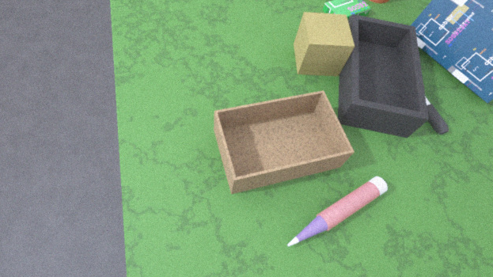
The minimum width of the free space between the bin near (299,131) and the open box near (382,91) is 0.9 inches.
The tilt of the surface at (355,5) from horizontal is 0°.
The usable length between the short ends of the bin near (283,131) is 4.9 inches.
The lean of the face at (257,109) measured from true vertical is 0°.
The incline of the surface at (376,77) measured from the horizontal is 0°.
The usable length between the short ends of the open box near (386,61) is 5.4 inches.
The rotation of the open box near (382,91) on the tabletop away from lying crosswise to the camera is 80°.
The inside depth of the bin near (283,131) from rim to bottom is 1.5 inches.
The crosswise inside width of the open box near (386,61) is 2.8 inches.
